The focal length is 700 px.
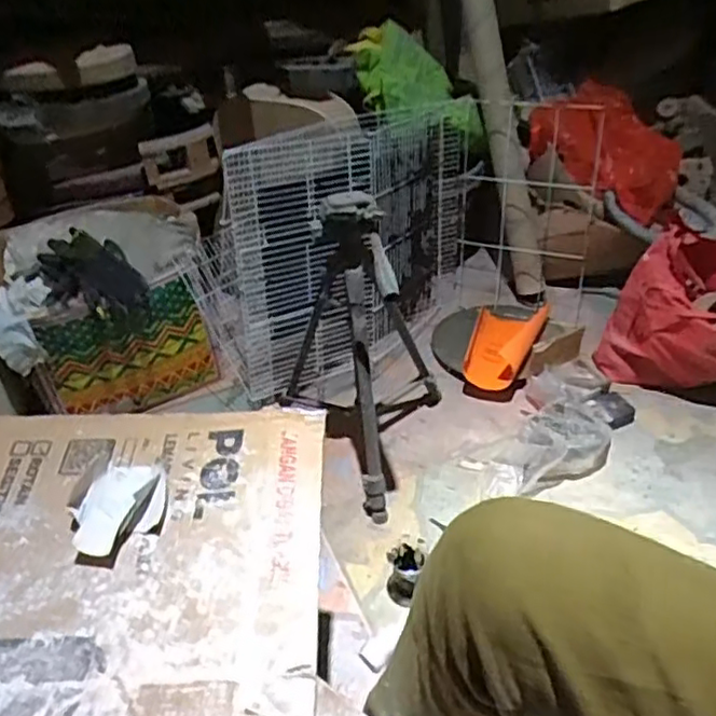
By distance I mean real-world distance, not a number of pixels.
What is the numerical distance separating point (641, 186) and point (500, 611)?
1.403 metres

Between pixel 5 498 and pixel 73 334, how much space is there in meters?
0.543

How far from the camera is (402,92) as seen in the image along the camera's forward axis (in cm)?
146.4

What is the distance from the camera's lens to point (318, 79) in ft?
5.020

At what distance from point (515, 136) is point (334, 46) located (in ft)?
1.529

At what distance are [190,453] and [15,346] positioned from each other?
60.0cm

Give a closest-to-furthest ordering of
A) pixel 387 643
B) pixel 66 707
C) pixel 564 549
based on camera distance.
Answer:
pixel 564 549, pixel 66 707, pixel 387 643

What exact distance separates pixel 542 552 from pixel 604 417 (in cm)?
94.2

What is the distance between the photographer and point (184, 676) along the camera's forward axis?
604mm

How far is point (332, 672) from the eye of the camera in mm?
1044

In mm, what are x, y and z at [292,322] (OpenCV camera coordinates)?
(-119, -64, 1287)

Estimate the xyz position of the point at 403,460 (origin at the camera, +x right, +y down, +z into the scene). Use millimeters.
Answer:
(86, 193, 1318)

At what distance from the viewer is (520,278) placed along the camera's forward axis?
5.294 ft

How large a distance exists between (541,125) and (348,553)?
38.08 inches

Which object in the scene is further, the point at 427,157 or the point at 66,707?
the point at 427,157

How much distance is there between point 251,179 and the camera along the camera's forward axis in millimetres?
1147

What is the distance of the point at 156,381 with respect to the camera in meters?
1.389

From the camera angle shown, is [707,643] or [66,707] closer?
[707,643]

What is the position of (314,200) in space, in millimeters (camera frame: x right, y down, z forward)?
(-74, -268, 1194)

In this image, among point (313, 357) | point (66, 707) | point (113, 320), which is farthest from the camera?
point (313, 357)

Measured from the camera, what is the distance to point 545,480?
124.5 centimetres

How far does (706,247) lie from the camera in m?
1.318

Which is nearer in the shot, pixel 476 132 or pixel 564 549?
pixel 564 549
